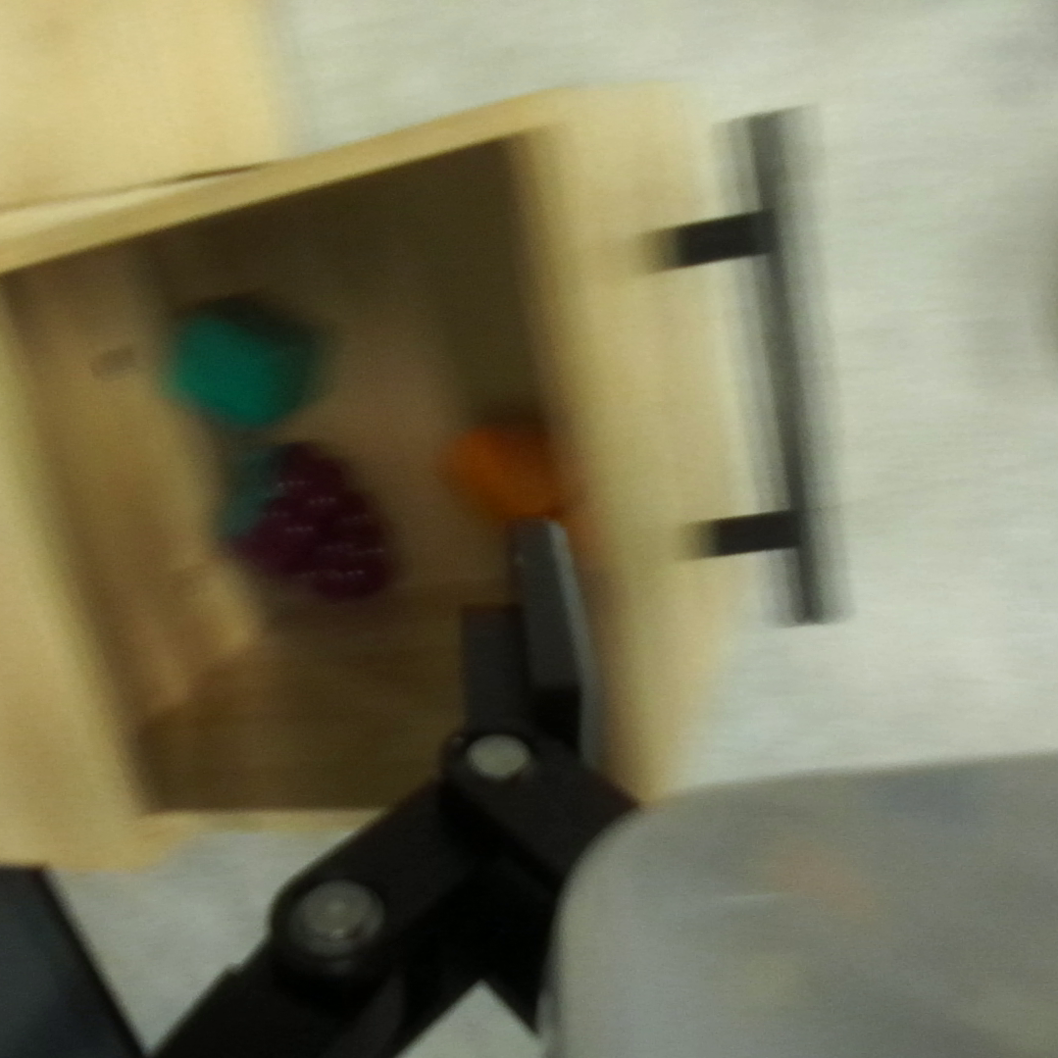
left or right: which way does the wooden drawer at (639,393) go to reach the green block at (241,362)?
left

Can you tell me if the green block at (241,362) is too wide for a gripper that opens to 9 centimeters?
no

The wooden drawer at (639,393) is the target. Does the green block at (241,362) need to go farther from the camera or closer to it to reach it? Answer with one word.
closer

